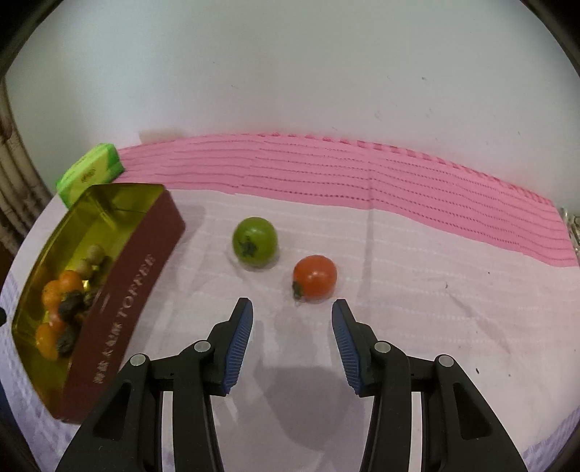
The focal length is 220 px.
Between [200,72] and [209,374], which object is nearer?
[209,374]

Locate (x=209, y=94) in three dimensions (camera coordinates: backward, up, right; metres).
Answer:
(-0.282, 0.241, -0.132)

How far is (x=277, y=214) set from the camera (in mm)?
217

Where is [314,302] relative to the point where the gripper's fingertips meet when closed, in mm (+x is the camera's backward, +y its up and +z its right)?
(-30, -5, 15)

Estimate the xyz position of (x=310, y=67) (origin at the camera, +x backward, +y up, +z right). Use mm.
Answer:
(-231, 240, 25)

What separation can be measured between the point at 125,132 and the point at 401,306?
1.898 ft

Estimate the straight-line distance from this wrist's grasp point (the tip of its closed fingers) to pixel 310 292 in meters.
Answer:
0.022

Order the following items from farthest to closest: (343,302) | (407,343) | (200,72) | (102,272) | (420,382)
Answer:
1. (200,72)
2. (102,272)
3. (407,343)
4. (343,302)
5. (420,382)

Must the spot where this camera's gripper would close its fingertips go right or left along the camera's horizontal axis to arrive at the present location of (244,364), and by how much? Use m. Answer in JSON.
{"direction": "left", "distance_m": 0.033}

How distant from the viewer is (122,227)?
0.216m

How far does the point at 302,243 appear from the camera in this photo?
0.194m

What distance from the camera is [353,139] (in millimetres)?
302

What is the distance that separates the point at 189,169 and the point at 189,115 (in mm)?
131

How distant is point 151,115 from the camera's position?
1.039ft

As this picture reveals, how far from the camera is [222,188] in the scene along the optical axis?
246 millimetres

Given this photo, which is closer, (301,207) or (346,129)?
(301,207)

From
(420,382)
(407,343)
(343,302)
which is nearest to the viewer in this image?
(420,382)

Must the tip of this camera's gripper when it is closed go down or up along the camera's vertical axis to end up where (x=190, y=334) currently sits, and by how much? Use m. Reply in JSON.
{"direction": "down", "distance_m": 0.029}

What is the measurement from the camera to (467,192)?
232 mm

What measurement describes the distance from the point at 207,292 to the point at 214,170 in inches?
6.88

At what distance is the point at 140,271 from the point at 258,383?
12.7 cm

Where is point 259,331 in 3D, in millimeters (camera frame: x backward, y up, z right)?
(-147, -60, -23)

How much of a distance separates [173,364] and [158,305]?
11.5 centimetres

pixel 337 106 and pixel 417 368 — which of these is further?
pixel 337 106

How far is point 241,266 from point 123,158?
40.8cm

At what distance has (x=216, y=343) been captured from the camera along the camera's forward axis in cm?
7.7

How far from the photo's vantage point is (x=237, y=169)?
26.7 centimetres
